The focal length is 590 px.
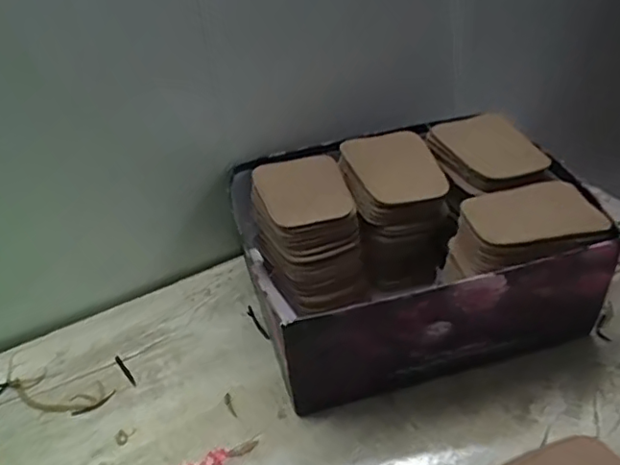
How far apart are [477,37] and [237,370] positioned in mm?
486

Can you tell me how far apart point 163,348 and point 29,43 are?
0.39 meters

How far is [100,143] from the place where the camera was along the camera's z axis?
709mm

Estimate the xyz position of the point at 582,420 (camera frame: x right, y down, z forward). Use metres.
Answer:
(0.237, 0.164, 0.515)

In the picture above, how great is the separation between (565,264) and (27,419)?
505mm

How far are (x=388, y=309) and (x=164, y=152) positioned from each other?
0.35 m

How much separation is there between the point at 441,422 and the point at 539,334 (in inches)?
5.06

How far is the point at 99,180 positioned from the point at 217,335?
0.883 ft

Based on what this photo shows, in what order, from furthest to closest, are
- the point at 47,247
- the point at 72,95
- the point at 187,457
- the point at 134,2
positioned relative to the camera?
the point at 47,247 > the point at 72,95 > the point at 134,2 > the point at 187,457

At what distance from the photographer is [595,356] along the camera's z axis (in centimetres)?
55.4

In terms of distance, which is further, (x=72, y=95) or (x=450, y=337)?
(x=72, y=95)

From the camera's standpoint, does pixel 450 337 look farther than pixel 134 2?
No

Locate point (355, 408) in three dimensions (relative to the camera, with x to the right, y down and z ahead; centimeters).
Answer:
(4.1, 16.0, 53.6)

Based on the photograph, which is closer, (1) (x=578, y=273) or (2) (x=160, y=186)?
(1) (x=578, y=273)

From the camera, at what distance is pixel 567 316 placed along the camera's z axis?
21.62 inches

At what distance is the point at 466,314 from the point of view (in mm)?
503

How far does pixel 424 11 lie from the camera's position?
78.1 cm

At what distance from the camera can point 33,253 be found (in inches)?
30.51

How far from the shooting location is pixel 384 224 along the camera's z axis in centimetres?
58.3

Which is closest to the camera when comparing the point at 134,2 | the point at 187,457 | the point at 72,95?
the point at 187,457

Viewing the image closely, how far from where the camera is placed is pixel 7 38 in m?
0.68

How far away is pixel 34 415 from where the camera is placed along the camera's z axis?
0.55 metres

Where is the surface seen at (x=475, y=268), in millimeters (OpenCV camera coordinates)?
(155, 34, 554)
